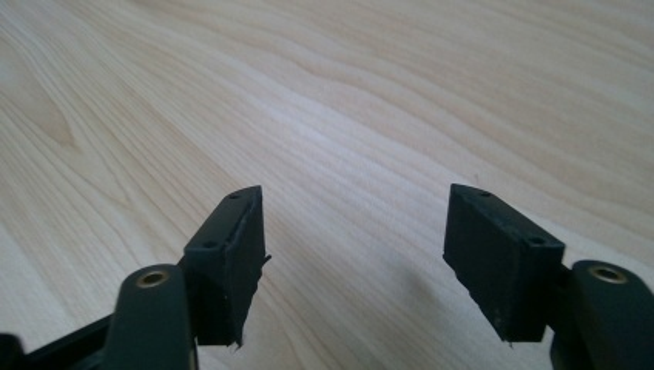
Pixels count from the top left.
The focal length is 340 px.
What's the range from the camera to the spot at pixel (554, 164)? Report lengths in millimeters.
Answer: 141 millimeters
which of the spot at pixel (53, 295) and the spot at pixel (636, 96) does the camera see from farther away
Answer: The spot at pixel (636, 96)
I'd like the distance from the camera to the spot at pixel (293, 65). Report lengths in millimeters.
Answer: 179 millimeters
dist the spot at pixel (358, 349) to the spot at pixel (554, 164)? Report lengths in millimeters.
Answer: 111 millimeters
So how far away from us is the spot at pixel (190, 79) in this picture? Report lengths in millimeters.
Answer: 177 millimeters
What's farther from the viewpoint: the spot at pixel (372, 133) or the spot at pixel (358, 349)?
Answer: The spot at pixel (372, 133)
